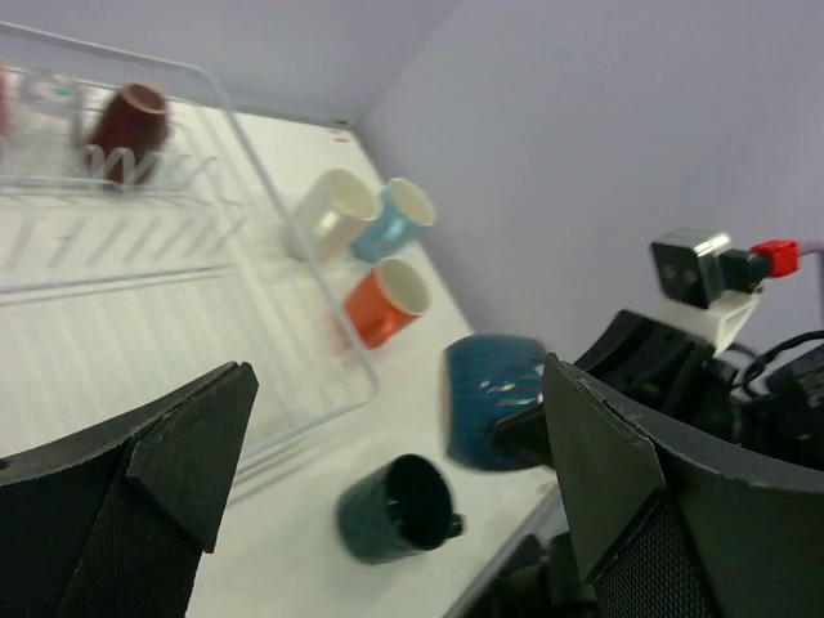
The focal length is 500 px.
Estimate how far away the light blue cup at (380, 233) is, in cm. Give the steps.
True size ≈ 13.5 cm
Endpoints: (357, 257), (423, 191)
Apparent size = √((423 - 357)² + (257 - 191)²) = 93 px
Distance from the camera = focal length × true size / apparent size = 500 × 13.5 / 93 = 72.6 cm
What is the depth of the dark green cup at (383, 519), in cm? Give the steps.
True size ≈ 11.3 cm
Endpoints: (342, 540), (447, 487)
Apparent size = √((447 - 342)² + (540 - 487)²) = 118 px
Distance from the camera = focal length × true size / apparent size = 500 × 11.3 / 118 = 47.9 cm
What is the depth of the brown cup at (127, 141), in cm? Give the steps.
True size ≈ 10.1 cm
Endpoints: (108, 179), (154, 88)
Apparent size = √((154 - 108)² + (179 - 88)²) = 102 px
Distance from the camera = focal length × true size / apparent size = 500 × 10.1 / 102 = 49.5 cm
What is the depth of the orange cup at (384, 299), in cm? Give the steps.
True size ≈ 10.2 cm
Endpoints: (353, 323), (418, 274)
Apparent size = √((418 - 353)² + (323 - 274)²) = 81 px
Distance from the camera = focal length × true size / apparent size = 500 × 10.2 / 81 = 63.0 cm
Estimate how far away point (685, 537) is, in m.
0.07
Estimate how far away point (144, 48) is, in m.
0.61
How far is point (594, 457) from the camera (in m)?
0.11
